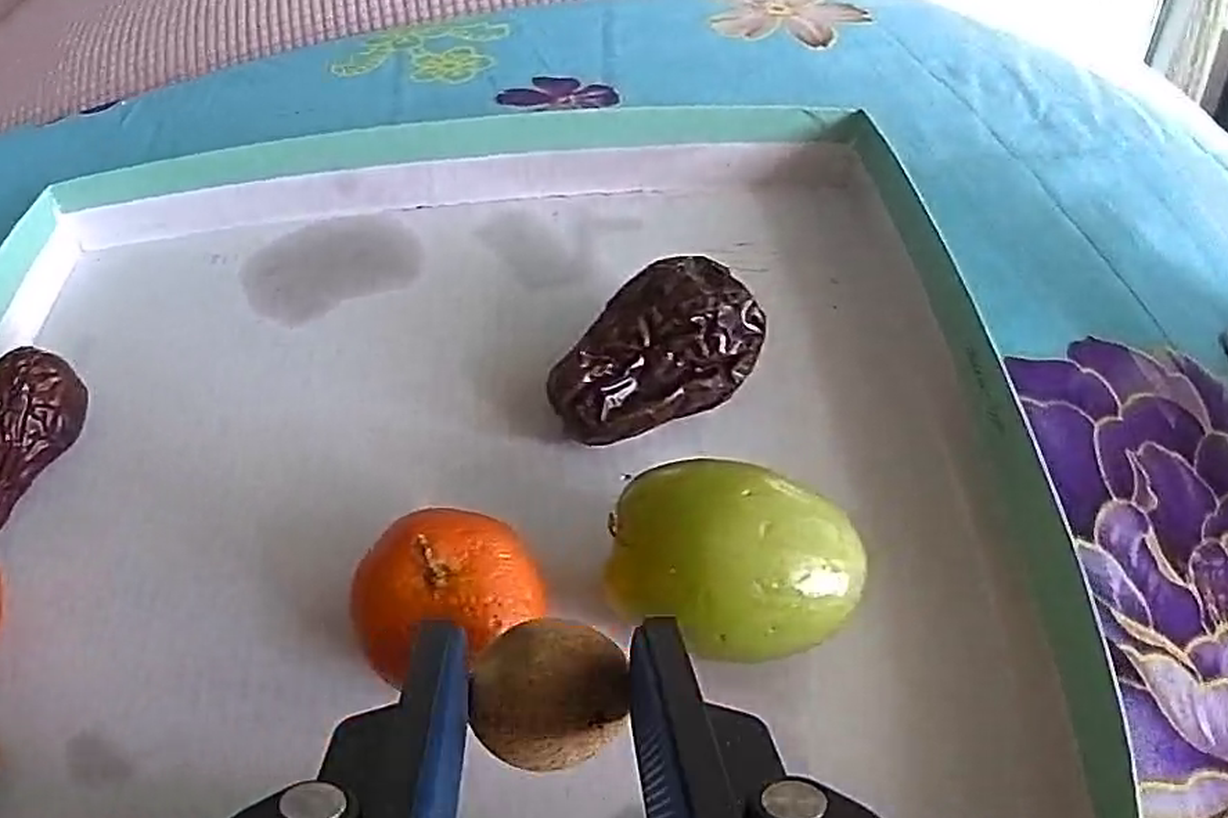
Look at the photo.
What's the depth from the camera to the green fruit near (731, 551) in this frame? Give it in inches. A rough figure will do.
6
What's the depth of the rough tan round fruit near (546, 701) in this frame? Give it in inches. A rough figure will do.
5
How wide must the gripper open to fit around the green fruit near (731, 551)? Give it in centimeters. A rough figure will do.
5
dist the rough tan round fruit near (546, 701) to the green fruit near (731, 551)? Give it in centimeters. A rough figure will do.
5
